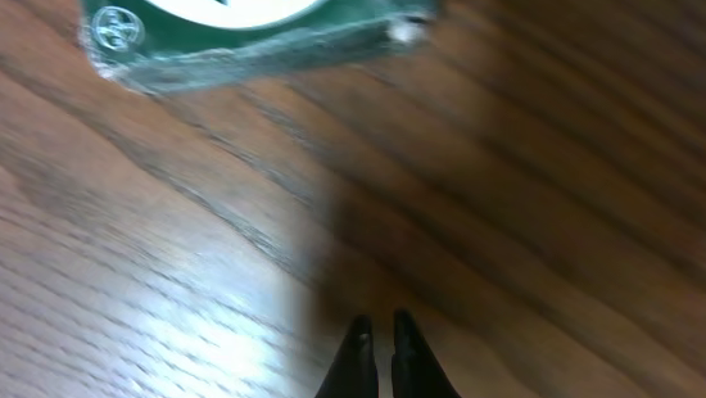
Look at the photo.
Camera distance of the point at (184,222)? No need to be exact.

It's roughly 4 in from the lens.

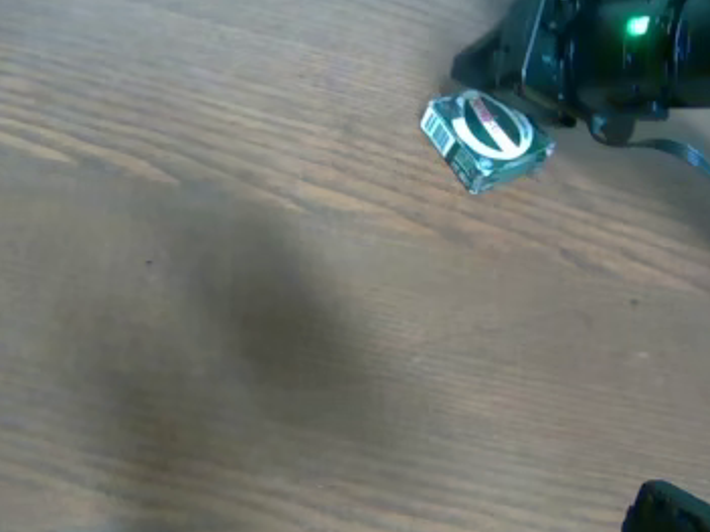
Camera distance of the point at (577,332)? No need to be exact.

It's roughly 16 in from the lens.

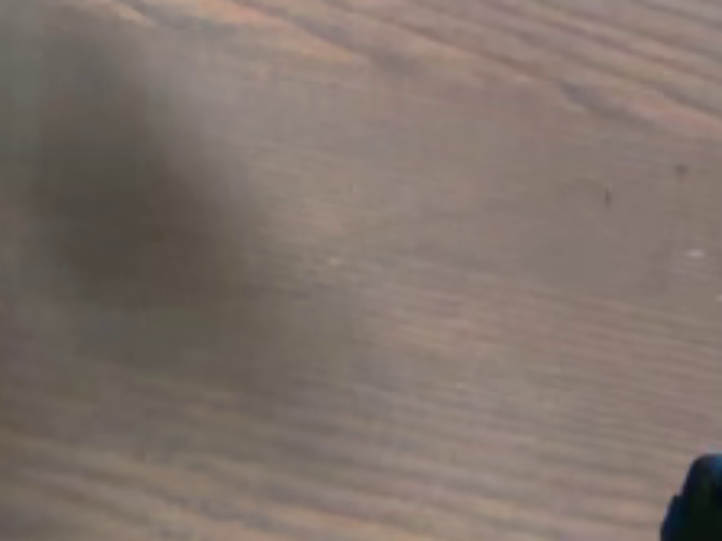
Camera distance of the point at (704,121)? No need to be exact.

It's roughly 18 in from the lens.

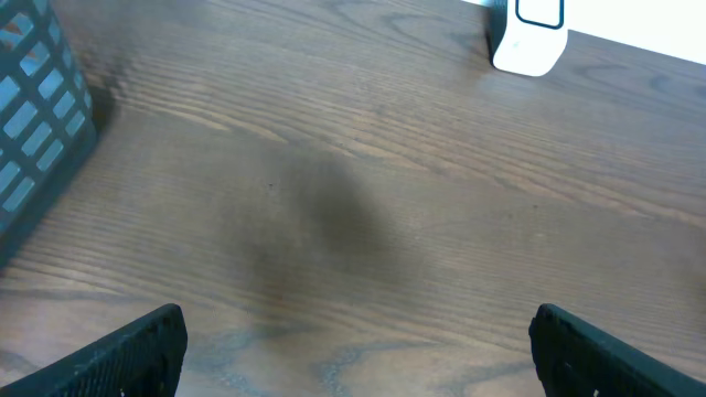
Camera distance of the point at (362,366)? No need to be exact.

It's roughly 12 in from the lens.

